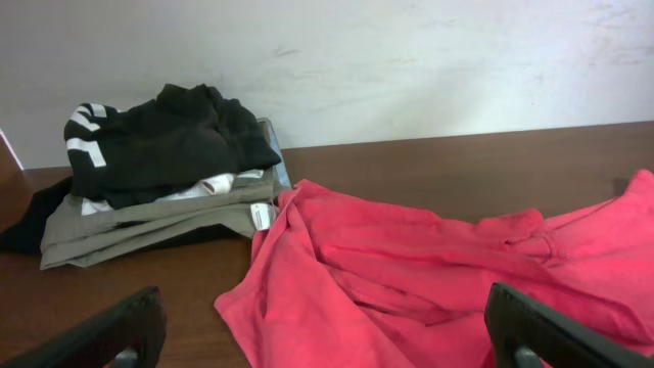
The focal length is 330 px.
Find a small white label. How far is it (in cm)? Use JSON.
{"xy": [264, 214], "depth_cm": 37.5}
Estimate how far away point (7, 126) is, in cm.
58.7
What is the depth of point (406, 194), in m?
0.46
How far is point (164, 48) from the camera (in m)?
0.54
